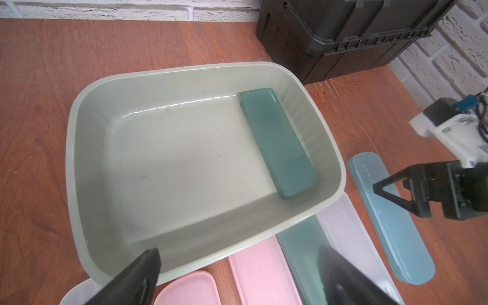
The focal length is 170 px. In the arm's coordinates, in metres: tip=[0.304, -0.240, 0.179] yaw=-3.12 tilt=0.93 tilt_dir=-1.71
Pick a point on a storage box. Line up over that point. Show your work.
Storage box: at (71, 148)
Where the gripper would land: (221, 247)
Error right in the image ≈ -0.175 m
Error up in the image ≈ 0.097 m
Image right, in the arm's axes = (cos(yaw), sin(yaw)) = (cos(-3.12), sin(-3.12)) = (-1.000, -0.022)
Image up, in the arm's axes = (-sin(yaw), cos(yaw)) = (0.022, -1.000)
Move = error right * image right + error up * image up = -0.175 * (-1.000, -0.022) + 0.097 * (0.022, -1.000) = (0.177, -0.093) m
Target = tip + move = (0.304, -0.240) + (0.177, -0.093) = (0.481, -0.333) m
Length of the move = sqrt(0.177^2 + (-0.093)^2) = 0.200 m
Lined up to begin with (within 0.02 m)? 0.200 >= 0.02, so no
